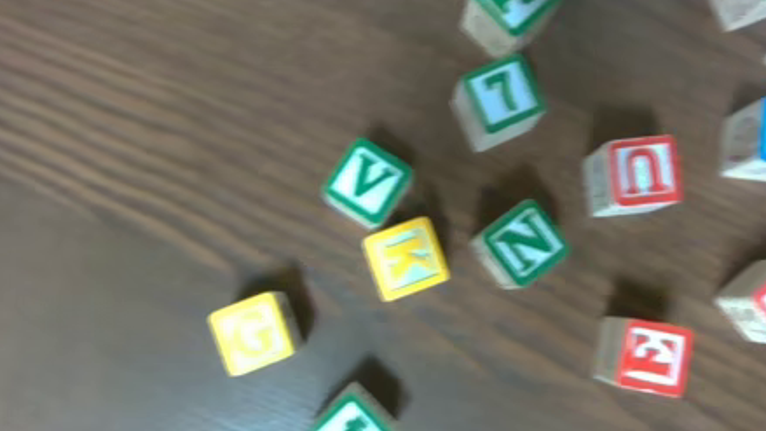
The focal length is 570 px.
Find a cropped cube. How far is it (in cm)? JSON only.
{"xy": [632, 170], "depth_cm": 24.9}
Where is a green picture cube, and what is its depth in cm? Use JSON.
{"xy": [367, 184], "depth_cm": 25.2}
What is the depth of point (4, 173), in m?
0.288
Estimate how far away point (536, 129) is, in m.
0.282
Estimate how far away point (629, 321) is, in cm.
24.7
